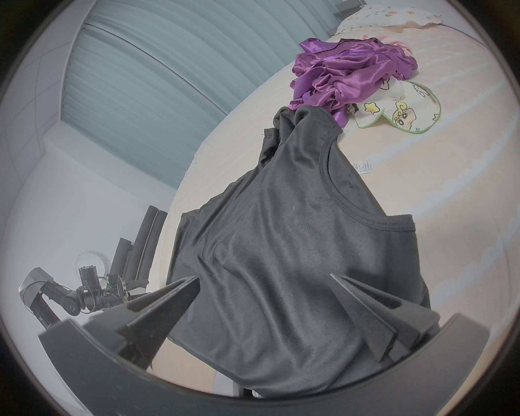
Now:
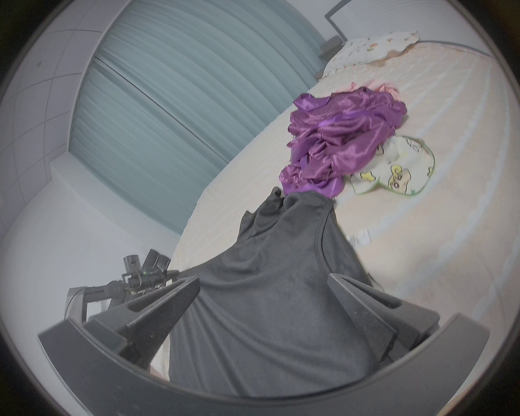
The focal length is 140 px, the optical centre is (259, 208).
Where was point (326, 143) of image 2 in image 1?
[330, 75]
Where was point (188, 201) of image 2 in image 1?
[185, 157]
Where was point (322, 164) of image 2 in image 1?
[326, 92]
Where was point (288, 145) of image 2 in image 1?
[291, 84]
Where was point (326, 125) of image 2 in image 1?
[331, 59]
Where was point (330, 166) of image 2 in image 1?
[333, 94]
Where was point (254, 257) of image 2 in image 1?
[249, 190]
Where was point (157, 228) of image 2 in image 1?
[155, 186]
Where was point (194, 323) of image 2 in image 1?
[188, 264]
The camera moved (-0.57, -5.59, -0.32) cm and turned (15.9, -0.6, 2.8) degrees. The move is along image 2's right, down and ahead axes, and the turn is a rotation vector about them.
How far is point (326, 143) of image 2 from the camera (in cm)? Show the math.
Same point in image 1: (330, 75)
Lens distortion: too large to triangulate
Depth ~ 20.1 cm
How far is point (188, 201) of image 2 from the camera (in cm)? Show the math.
Same point in image 1: (185, 157)
Lens distortion: too large to triangulate
Depth ~ 191.2 cm
